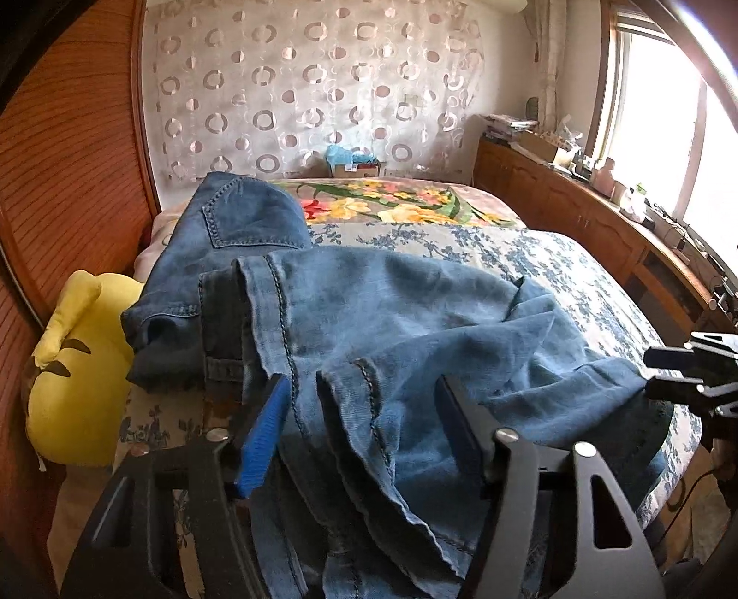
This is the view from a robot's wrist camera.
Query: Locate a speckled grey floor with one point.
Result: I don't see any speckled grey floor in this image.
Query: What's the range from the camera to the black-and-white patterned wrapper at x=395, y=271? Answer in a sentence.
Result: The camera can't see the black-and-white patterned wrapper from here.
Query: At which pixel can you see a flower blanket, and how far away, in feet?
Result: x=392, y=203, 3.3ft
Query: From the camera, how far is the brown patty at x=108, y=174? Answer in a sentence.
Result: I don't see any brown patty in this image.
